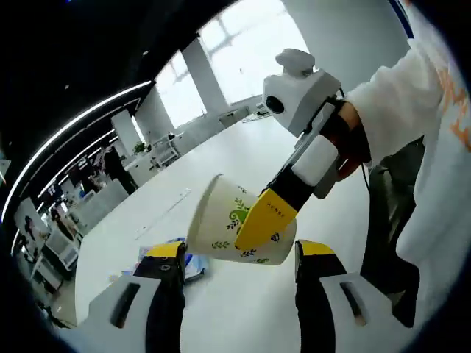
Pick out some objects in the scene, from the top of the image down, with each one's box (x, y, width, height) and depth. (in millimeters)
1. white chair: [153, 135, 27, 33]; 3105 mm
2. green potted plant: [134, 142, 11, 12]; 3076 mm

